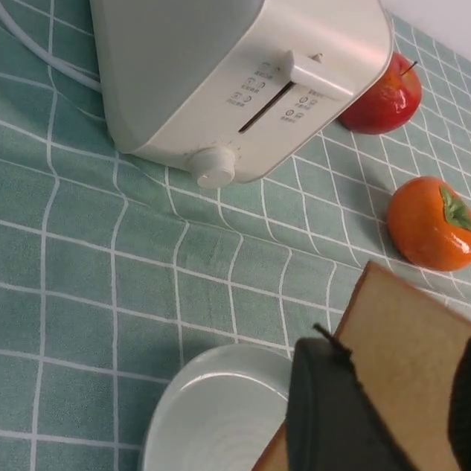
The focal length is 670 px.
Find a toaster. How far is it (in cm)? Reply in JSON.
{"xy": [245, 33], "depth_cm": 35.2}
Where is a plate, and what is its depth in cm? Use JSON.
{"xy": [222, 405], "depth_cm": 39.8}
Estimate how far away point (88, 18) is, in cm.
50.4
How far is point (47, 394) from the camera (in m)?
0.35
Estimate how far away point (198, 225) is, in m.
0.47
